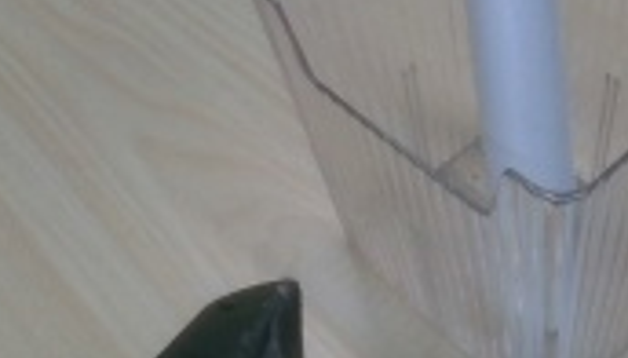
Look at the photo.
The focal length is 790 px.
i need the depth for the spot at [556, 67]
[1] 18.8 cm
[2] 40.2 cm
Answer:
[1] 18.8 cm
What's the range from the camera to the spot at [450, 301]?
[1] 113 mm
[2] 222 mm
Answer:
[2] 222 mm
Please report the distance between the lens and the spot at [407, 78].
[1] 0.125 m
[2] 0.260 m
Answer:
[2] 0.260 m
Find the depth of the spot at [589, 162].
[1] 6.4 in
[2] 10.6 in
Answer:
[2] 10.6 in
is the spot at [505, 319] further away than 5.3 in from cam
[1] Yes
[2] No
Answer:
[1] Yes
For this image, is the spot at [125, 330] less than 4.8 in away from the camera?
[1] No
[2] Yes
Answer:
[1] No
